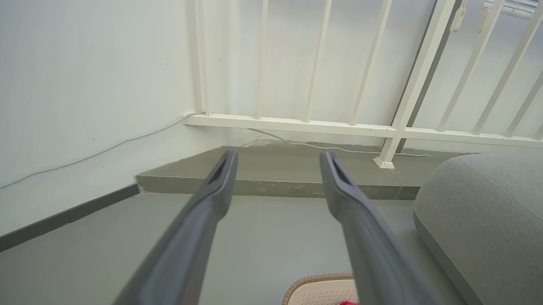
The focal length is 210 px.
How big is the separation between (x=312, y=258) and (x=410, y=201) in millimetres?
520

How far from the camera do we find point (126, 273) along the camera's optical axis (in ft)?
1.652

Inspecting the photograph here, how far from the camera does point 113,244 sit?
57.0 cm

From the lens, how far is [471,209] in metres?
0.459

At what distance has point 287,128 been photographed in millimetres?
803

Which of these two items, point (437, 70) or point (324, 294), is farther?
point (437, 70)

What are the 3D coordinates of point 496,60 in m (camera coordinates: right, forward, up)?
(0.902, 0.763, 0.339)

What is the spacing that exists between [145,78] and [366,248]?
72.8 centimetres

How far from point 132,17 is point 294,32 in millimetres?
578

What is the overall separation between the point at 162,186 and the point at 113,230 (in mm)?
196

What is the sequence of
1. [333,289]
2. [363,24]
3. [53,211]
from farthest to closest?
[363,24] > [53,211] > [333,289]

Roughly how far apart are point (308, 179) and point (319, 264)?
30.0 cm

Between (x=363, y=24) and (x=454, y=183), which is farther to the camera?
(x=363, y=24)

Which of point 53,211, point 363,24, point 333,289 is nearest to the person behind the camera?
point 333,289

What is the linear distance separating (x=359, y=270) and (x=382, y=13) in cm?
81.2

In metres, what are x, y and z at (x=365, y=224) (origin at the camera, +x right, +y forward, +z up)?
(0.033, 0.071, -0.028)

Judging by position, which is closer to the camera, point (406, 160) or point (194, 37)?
point (194, 37)

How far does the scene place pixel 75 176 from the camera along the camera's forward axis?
0.582 metres

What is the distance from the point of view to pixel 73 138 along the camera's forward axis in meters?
0.543

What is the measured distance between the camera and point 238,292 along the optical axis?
1.628 feet

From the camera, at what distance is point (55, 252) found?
523mm

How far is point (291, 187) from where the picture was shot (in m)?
0.780

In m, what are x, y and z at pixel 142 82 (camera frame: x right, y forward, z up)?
(-0.386, 0.617, 0.191)
